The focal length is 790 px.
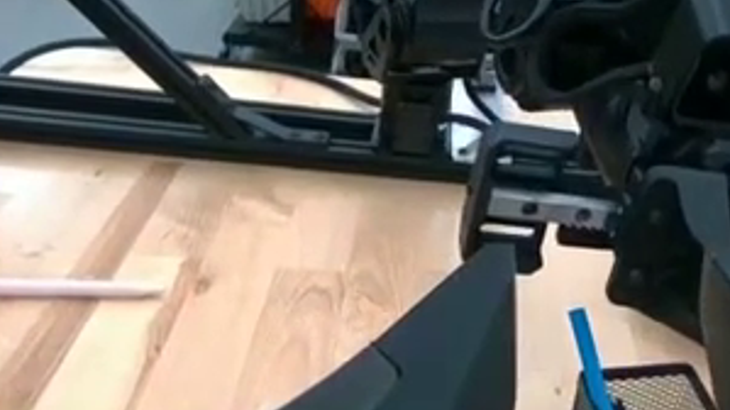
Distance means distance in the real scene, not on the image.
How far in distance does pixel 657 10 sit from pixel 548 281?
0.887ft

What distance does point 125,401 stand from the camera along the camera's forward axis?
1.470 ft

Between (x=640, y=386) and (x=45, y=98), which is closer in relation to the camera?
(x=640, y=386)

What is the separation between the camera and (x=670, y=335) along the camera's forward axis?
50.2 centimetres

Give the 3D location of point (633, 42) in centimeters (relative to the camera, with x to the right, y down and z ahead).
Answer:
(11.6, -7.1, 32.5)

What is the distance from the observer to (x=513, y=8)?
38.6cm

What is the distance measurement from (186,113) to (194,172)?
0.150 feet

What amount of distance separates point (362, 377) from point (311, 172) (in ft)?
1.92

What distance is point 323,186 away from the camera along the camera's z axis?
0.64 metres

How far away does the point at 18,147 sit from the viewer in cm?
66.0

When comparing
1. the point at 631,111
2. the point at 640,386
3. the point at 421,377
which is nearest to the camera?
the point at 421,377

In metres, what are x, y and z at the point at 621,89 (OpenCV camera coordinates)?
(0.109, -0.049, 0.320)

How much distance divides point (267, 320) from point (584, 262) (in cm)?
22.7

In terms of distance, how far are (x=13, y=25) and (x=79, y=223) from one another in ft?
8.56

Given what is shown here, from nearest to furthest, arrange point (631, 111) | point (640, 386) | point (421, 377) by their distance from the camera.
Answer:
point (421, 377) < point (631, 111) < point (640, 386)

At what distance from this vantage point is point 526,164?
0.927 feet

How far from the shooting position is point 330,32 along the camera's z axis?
8.874 feet

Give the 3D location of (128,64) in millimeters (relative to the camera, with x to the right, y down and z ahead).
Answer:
(-212, -131, 772)

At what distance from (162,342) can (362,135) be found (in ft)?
0.87

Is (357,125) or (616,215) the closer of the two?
(616,215)

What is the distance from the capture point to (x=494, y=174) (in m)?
0.28

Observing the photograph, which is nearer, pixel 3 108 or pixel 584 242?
pixel 584 242

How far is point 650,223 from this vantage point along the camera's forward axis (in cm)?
26.6
